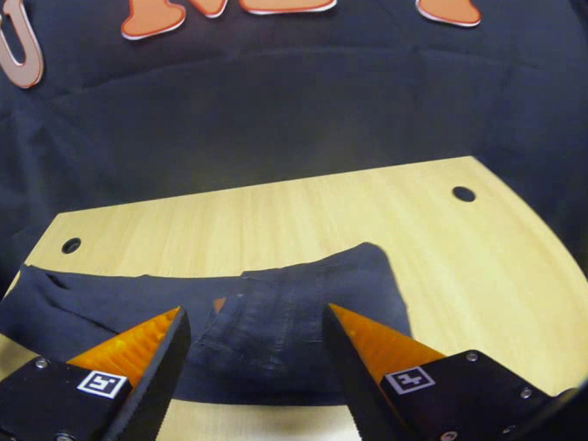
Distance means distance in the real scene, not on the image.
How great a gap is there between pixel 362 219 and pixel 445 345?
0.26 m

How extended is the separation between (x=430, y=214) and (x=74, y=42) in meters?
0.72

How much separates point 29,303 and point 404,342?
56.4 cm

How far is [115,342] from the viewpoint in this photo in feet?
0.32

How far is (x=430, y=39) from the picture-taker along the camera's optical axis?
13.76 inches

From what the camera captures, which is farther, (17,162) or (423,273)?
(17,162)

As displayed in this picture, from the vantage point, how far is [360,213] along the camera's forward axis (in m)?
0.47

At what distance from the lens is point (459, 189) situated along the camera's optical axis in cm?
49.2

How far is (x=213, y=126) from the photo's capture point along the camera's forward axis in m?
0.46

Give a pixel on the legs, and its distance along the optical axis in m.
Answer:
(64, 303), 0.325 m

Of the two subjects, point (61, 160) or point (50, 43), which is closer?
point (50, 43)

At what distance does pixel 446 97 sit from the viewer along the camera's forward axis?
1.469ft

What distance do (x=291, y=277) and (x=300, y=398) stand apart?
0.573ft

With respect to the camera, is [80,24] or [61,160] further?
[61,160]

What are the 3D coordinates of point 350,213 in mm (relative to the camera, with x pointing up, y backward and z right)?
(13, -471, 98)

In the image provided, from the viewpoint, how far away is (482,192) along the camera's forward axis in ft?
1.57

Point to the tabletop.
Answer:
(472, 268)

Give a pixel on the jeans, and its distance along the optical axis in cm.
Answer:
(289,312), 30.8 cm

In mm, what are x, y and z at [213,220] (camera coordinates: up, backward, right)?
(0, -500, -149)

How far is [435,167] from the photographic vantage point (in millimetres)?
560
